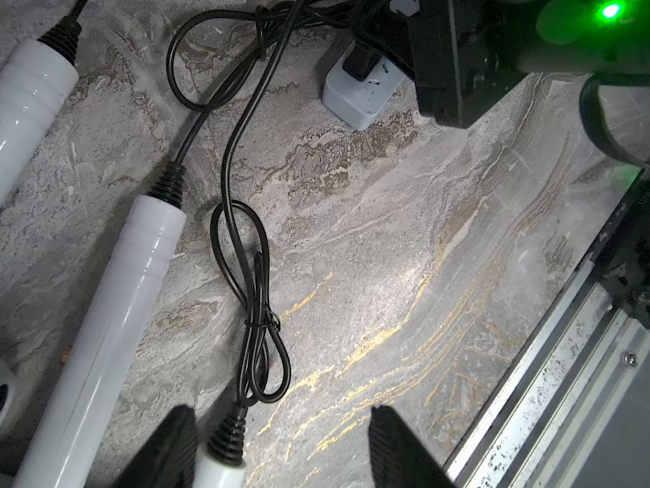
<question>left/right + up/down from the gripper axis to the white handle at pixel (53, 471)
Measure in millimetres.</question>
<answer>It's 119 mm left and 99 mm down.</answer>
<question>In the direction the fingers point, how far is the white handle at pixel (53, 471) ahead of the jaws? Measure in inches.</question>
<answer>It's 1.8 in.</answer>
